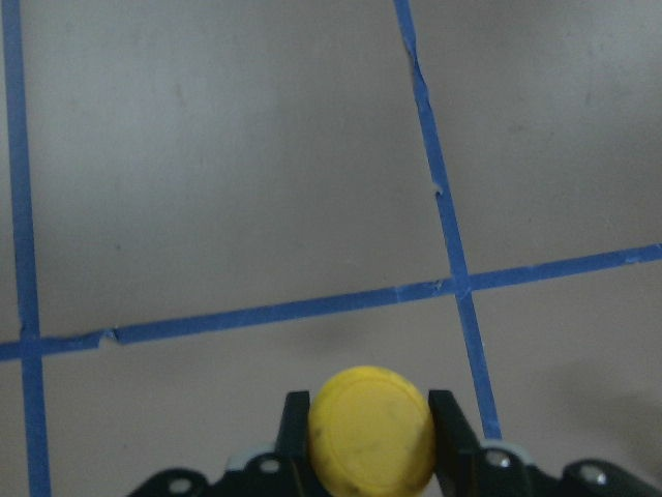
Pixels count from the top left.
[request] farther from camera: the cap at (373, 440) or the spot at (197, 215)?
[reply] That would be the spot at (197, 215).
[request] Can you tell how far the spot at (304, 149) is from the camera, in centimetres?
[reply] Close to 29.2cm.
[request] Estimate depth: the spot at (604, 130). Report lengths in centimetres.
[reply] Somewhere near 31.9cm.
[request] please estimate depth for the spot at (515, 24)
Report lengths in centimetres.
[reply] Its depth is about 32.7cm.
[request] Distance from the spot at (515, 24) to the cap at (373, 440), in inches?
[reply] It comes to 12.0in.
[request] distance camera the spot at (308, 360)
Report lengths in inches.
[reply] Maybe 10.6in.
